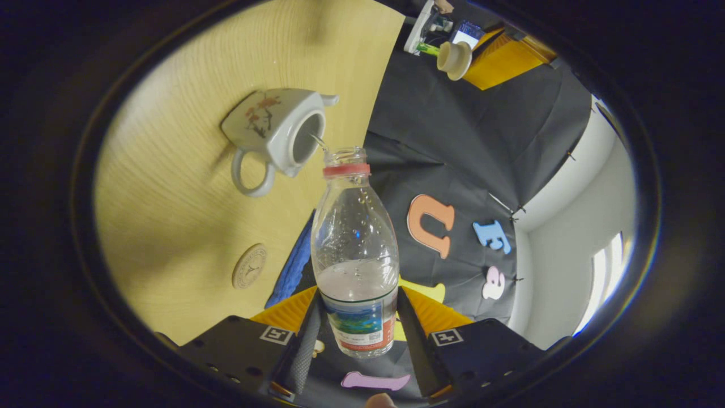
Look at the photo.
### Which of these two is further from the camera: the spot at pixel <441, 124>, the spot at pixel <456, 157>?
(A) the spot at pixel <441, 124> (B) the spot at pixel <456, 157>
(B)

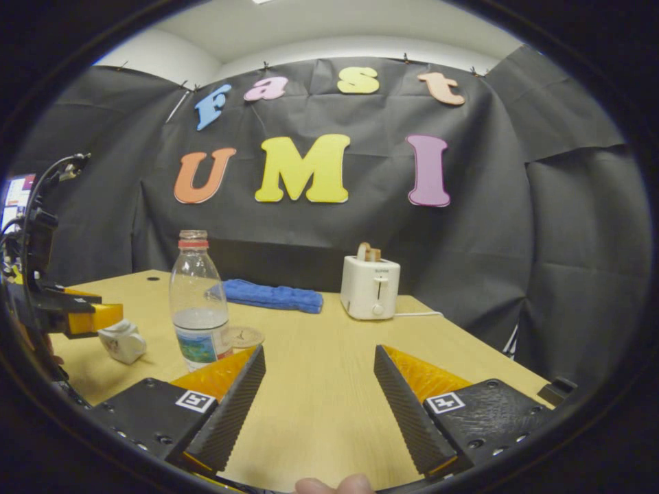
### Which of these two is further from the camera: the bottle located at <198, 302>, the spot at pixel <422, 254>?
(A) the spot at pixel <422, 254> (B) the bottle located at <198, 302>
(A)

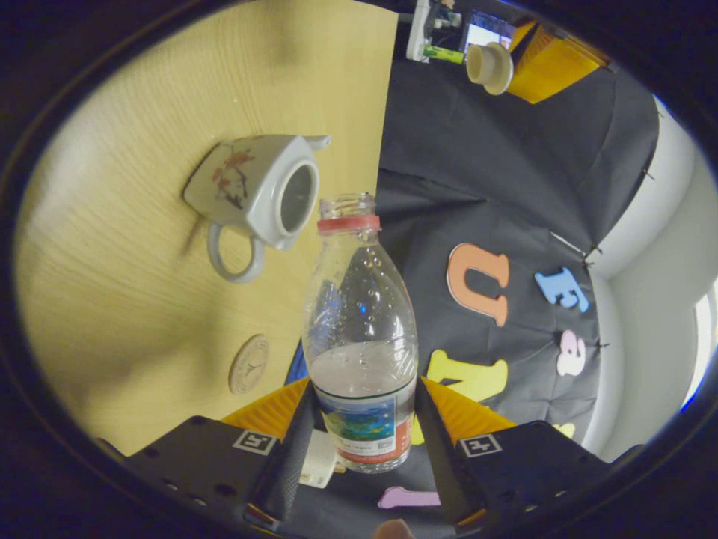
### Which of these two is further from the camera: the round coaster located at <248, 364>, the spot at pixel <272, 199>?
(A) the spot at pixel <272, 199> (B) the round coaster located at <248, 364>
(B)

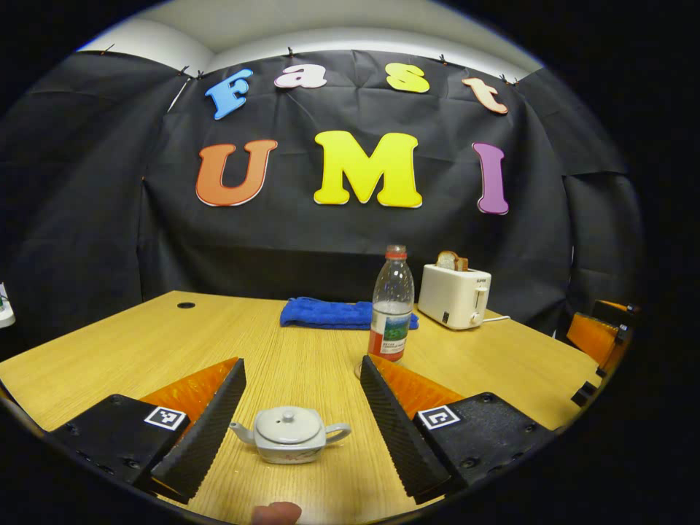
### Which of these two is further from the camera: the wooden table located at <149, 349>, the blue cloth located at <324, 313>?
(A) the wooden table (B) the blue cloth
(B)

